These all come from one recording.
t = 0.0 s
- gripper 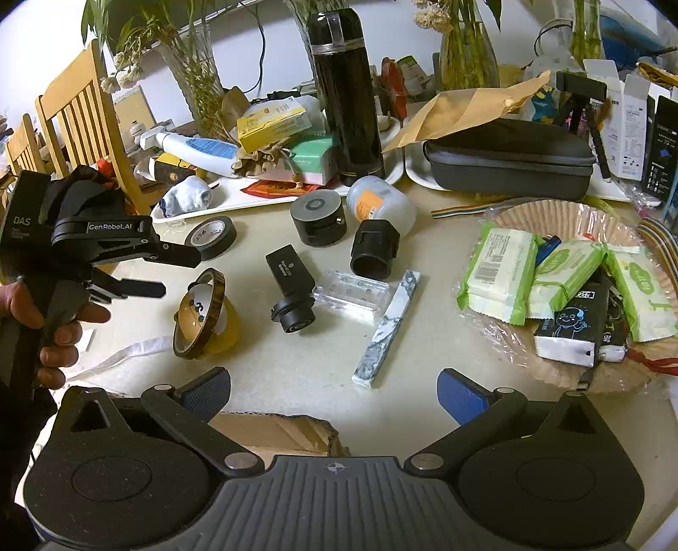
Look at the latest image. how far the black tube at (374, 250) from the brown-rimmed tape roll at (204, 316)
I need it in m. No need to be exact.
0.16
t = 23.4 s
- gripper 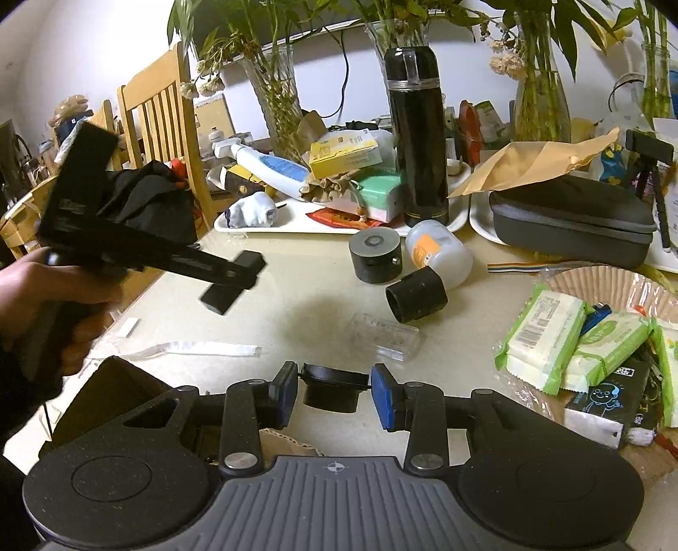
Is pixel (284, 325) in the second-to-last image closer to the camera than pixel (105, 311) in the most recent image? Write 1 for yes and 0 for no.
0
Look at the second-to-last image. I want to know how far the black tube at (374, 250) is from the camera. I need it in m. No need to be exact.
0.28
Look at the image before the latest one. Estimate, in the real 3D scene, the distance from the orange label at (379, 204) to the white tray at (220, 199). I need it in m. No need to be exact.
0.30
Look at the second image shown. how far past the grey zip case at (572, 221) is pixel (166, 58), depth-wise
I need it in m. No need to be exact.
0.35
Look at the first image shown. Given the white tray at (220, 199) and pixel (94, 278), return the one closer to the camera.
pixel (94, 278)
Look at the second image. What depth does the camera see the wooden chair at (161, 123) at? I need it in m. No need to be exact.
0.76
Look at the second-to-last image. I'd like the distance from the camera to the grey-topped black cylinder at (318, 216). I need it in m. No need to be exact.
0.33
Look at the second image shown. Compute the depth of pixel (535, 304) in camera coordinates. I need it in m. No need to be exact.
0.23
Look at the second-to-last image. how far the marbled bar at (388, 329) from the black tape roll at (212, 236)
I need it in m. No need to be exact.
0.27
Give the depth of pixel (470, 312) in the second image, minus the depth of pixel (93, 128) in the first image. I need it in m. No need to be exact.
-0.31
